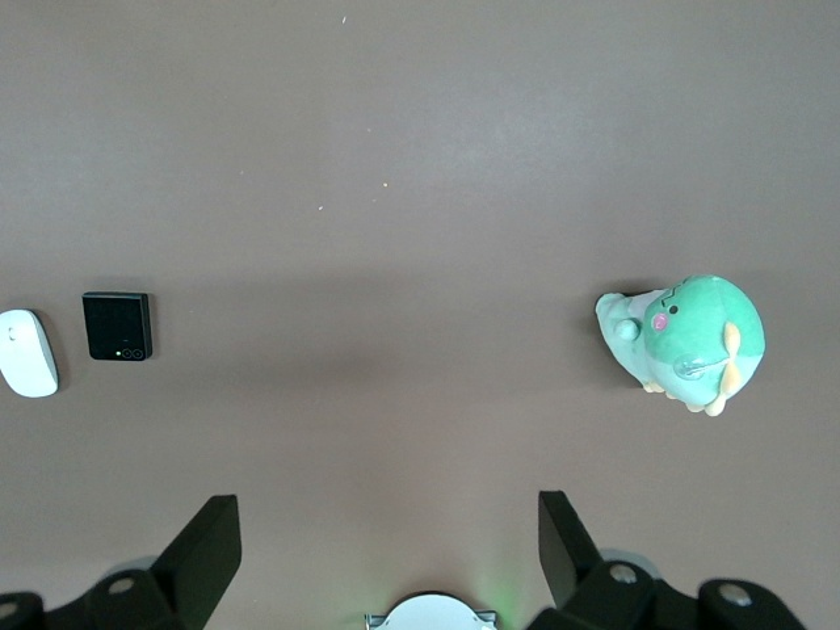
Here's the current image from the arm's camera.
[request] What translation vector, in millimeters, points from the camera to the mouse? Axes: x right, y down, z forward.
[reply] (-480, 43, 612)
[request] Write the position of the phone relative to the camera as x, y, z, in millimeters, using the axes x right, y down, z forward.
[reply] (-370, 13, 610)
